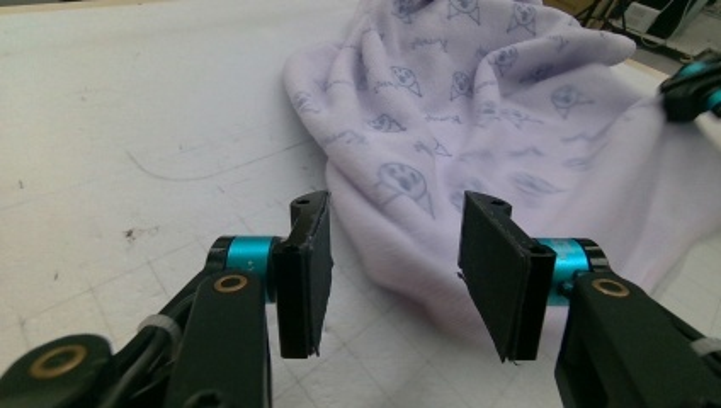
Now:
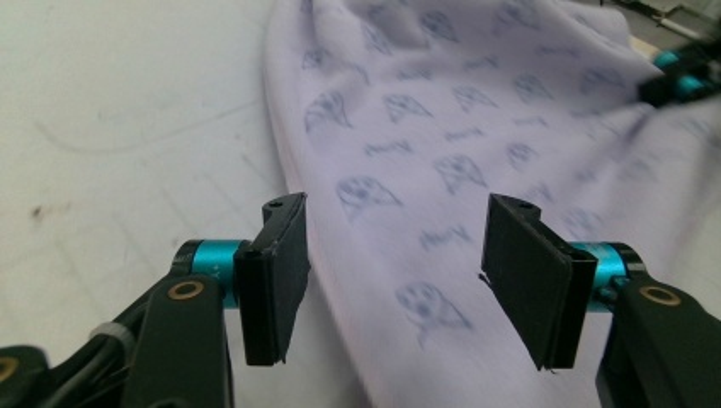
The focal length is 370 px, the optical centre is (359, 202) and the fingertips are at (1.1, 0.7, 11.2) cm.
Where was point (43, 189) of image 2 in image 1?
[134, 213]
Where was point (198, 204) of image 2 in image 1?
[272, 230]
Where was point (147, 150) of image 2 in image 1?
[223, 179]
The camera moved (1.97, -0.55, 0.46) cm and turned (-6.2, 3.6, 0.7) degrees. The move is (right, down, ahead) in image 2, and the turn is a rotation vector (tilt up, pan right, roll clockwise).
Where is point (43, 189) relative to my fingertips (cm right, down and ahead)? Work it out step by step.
Same point in image 1: (134, 213)
Lens distortion: small
With the camera's turn undone = (134, 213) rotated by (6.2, -3.6, -0.7) degrees = (100, 176)
Shift in x = 100 - 43 = 57 px
Pixels from centre = 100 - 359 = -259 px
Depth = (focal length * move right - pixels from centre * move ahead) / shift = (370 * 1.97 - (-259) * 0.46) / 57 = (728.9 - (-119.14)) / 57 = 848.04 / 57 = 14.9 cm
Right of the camera: about -12.9 cm
Down from the camera: about -0.5 cm
Offset = (right, down, depth) - fingertips = (-12.9, -0.5, 14.9) - (1.1, 0.7, 11.2) = (-14.0, -1.2, 3.7) cm
Would closing now pinch that exact spot? no
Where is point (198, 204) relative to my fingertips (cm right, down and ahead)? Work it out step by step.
Same point in image 1: (272, 230)
Lens distortion: small
With the camera's turn undone = (272, 230) rotated by (6.2, -3.6, -0.7) degrees = (247, 191)
Shift in x = 247 - 198 = 49 px
Pixels from centre = 247 - 359 = -112 px
Depth = (focal length * move right - pixels from centre * move ahead) / shift = (370 * 1.97 - (-112) * 0.46) / 49 = (728.9 - (-51.52)) / 49 = 780.42 / 49 = 15.9 cm
Right of the camera = (x - centre x) * depth / focal length = (198 - 359) * 15.9 / 370 = -6.9 cm
Down from the camera = (y - centre y) * depth / focal length = (204 - 202) * 15.9 / 370 = 0.1 cm
Offset = (right, down, depth) - fingertips = (-6.9, 0.1, 15.9) - (1.1, 0.7, 11.2) = (-8.0, -0.6, 4.7) cm
Would closing now pinch that exact spot? no
